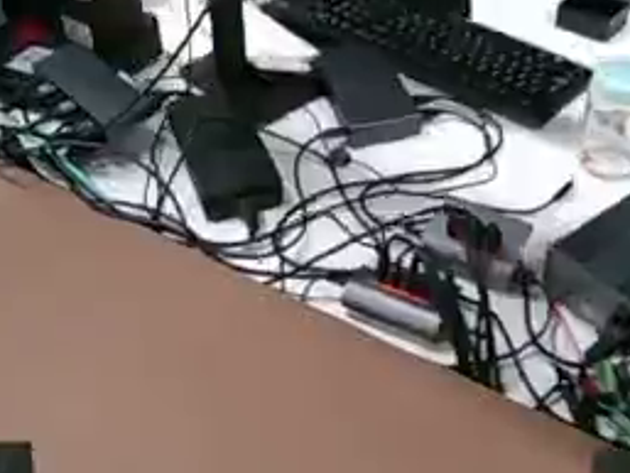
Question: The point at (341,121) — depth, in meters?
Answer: 1.073 m

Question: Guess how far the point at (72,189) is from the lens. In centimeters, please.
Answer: 101.8 cm

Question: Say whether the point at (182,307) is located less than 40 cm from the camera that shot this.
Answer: no

